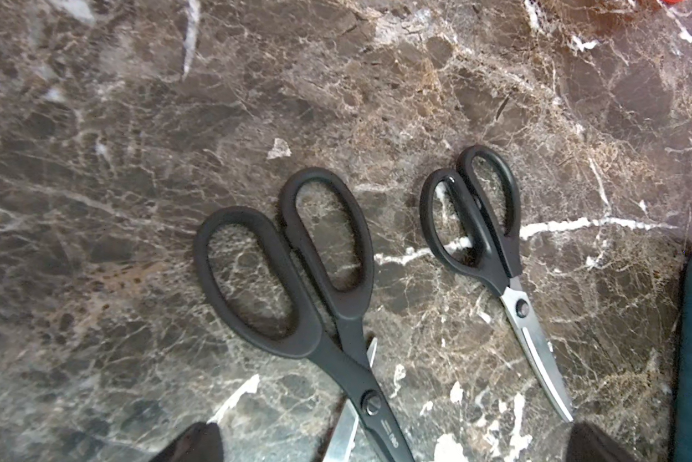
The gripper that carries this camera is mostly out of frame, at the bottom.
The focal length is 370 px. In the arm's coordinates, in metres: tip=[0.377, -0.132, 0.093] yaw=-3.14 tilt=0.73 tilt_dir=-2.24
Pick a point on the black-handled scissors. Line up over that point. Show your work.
Black-handled scissors: pixel (343, 361)
Spot straight below the gripper: (305, 368)
Error right in the picture ≈ 0.013 m
Error up in the picture ≈ 0.003 m
Picture right, in the arm's axes = (cos(yaw), sin(yaw)) = (cos(-3.14), sin(-3.14)) = (-1.000, -0.002)
Picture up, in the arm's axes = (-sin(yaw), cos(yaw)) = (0.002, -1.000)
Move = error right * picture right + error up * picture up = 0.013 * (-1.000, -0.002) + 0.003 * (0.002, -1.000) = (-0.013, -0.003) m
New position = tip + move = (0.377, -0.132) + (-0.013, -0.003) = (0.364, -0.135) m
Length of the move = sqrt((-0.013)^2 + (-0.003)^2) = 0.013 m
Lined up before the move (within 0.02 m)? 0.013 < 0.02, so yes
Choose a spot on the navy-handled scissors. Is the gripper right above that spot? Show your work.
Navy-handled scissors: pixel (495, 243)
Spot straight below the gripper: (305, 368)
Error right in the picture ≈ 0.098 m
Error up in the picture ≈ 0.053 m
Picture right, in the arm's axes = (cos(yaw), sin(yaw)) = (cos(-3.14), sin(-3.14)) = (-1.000, -0.002)
Picture up, in the arm's axes = (-sin(yaw), cos(yaw)) = (0.002, -1.000)
Move = error right * picture right + error up * picture up = 0.098 * (-1.000, -0.002) + 0.053 * (0.002, -1.000) = (-0.098, -0.053) m
New position = tip + move = (0.377, -0.132) + (-0.098, -0.053) = (0.279, -0.185) m
Length of the move = sqrt((-0.098)^2 + (-0.053)^2) = 0.111 m
Lined up (within 0.02 m)? 0.111 >= 0.02, so no
